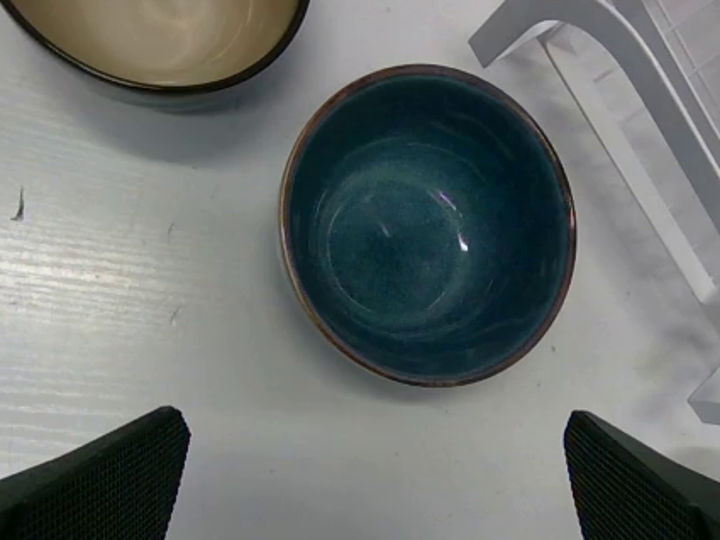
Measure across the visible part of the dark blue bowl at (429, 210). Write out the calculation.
Actual size ≈ 13.8 cm
Opposite edges: (427, 66), (427, 385)
Apparent size = 385 - 66 = 319 px
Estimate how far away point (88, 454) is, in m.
0.112
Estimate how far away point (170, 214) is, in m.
0.309
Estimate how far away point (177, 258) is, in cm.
30.9
